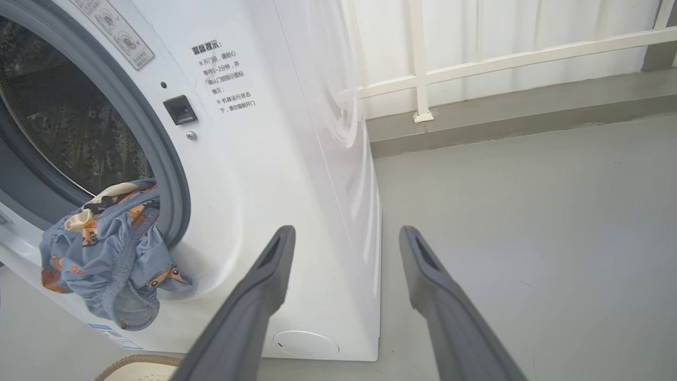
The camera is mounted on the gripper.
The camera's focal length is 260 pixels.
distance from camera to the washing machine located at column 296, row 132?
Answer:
20.4 cm
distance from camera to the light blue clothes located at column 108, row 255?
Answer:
27.9 cm
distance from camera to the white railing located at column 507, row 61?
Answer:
82.4 cm
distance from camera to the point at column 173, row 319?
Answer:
41.2 cm
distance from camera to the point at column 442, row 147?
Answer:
93.0 cm
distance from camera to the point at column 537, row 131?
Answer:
86.5 cm
